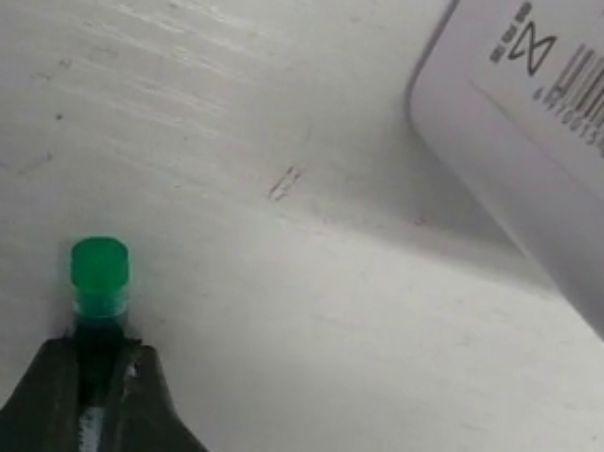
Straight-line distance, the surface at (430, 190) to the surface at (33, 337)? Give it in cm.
7 cm.
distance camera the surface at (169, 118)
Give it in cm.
13 cm.
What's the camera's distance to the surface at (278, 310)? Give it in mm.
152 mm.
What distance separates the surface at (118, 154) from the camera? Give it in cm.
13 cm.
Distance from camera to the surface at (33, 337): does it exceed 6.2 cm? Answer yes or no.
Yes.
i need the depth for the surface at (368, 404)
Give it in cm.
17 cm.
